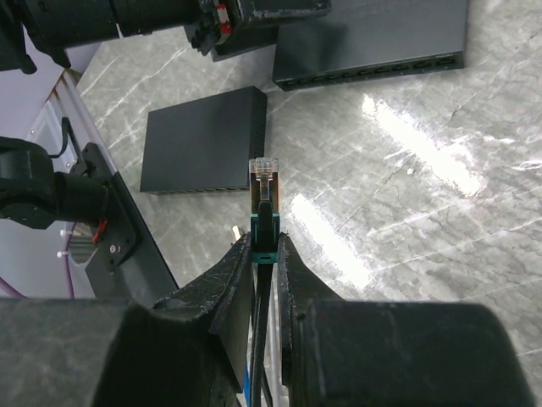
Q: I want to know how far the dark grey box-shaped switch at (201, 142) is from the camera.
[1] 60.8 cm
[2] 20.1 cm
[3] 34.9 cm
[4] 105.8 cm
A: 3
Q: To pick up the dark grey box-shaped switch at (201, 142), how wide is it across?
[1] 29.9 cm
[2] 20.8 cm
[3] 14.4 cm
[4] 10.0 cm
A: 4
